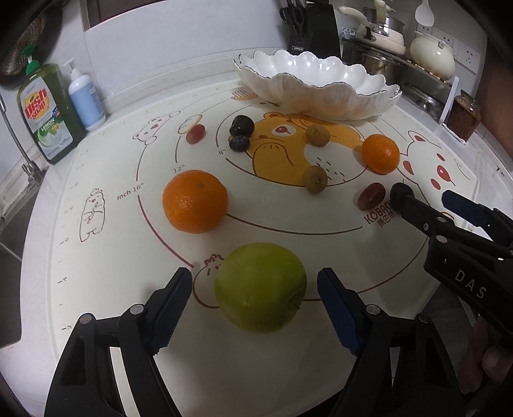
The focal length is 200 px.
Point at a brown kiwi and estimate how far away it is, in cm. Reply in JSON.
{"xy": [314, 175], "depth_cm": 15.5}
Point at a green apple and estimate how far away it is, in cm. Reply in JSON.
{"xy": [260, 281], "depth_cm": 8.5}
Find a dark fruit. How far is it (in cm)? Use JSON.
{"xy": [243, 125], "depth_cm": 20.4}
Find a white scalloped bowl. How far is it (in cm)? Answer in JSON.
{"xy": [323, 89], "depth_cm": 17.5}
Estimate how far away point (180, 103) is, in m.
0.302
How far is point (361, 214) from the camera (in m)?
0.155
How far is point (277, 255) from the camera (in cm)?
9.5
